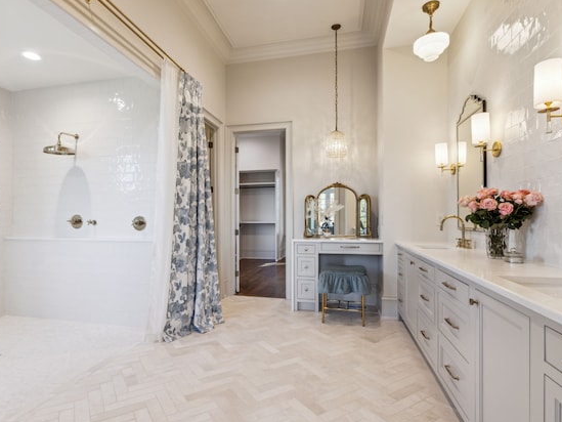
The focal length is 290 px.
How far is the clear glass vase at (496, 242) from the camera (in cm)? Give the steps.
Endpoints: (496, 225), (496, 258)
Actual size: about 22.0 cm
Size in the image = 258 - 225 = 33 px
Distance from the camera = focal length * actual size / size in the image = 290 * 22.0 / 33 = 193.3 cm
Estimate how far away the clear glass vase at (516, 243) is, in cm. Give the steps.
Endpoints: (515, 228), (515, 263)
Actual size: about 22.6 cm
Size in the image = 263 - 228 = 35 px
Distance from the camera = focal length * actual size / size in the image = 290 * 22.6 / 35 = 187.3 cm
